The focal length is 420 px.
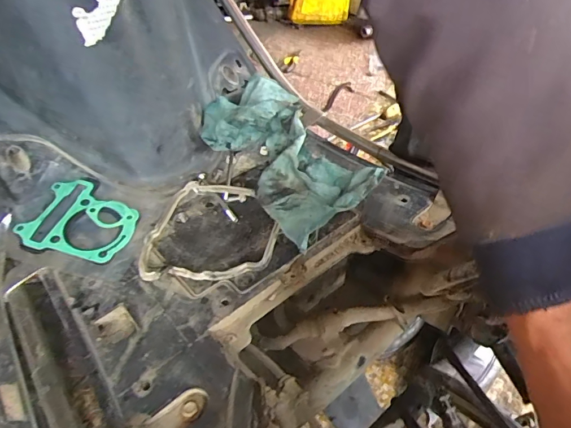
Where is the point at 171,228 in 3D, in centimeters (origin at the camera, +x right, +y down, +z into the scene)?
(-12.9, 1.6, 49.2)

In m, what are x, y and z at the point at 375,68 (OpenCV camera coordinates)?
(0.299, -0.485, 1.374)

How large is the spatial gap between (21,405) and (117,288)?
0.160m

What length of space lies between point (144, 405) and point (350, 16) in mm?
1639

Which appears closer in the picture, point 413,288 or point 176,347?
point 176,347

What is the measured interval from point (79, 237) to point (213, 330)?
21.1 centimetres

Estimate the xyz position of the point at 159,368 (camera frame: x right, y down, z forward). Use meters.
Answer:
(-0.102, 0.127, 0.354)

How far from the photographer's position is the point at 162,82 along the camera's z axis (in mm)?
507

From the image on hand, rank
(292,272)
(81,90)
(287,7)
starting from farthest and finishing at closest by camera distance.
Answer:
(287,7) > (81,90) > (292,272)

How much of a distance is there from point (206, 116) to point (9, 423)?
0.409 metres

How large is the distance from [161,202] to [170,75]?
15.1 centimetres

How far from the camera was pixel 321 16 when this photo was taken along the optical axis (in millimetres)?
1628

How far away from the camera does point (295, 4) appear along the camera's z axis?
1.594 meters

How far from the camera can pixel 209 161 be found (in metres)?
0.570

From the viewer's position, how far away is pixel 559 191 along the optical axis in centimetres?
17.7

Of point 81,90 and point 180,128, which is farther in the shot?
point 180,128

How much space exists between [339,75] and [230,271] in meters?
1.107

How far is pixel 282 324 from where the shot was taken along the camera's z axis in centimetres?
46.9

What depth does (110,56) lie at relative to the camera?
45.9cm

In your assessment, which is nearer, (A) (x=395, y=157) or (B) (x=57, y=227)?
(B) (x=57, y=227)

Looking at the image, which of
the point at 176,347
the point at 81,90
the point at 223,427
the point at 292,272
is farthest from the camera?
the point at 81,90

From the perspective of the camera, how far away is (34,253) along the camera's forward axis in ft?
1.527

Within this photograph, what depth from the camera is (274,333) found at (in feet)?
1.536
